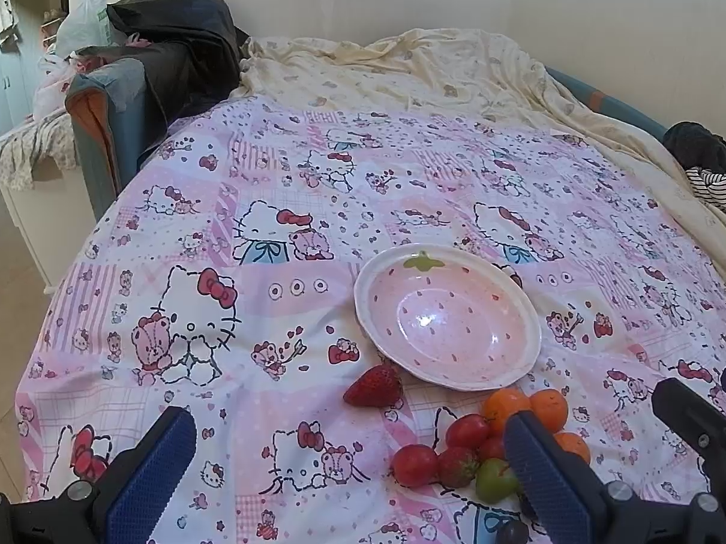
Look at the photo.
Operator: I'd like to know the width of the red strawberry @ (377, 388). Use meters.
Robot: 0.039
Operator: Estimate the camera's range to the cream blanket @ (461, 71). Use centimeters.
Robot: 120.2
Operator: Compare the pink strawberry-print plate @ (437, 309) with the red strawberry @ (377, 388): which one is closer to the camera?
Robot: red strawberry
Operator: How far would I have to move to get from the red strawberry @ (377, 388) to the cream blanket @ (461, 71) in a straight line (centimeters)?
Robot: 141.9
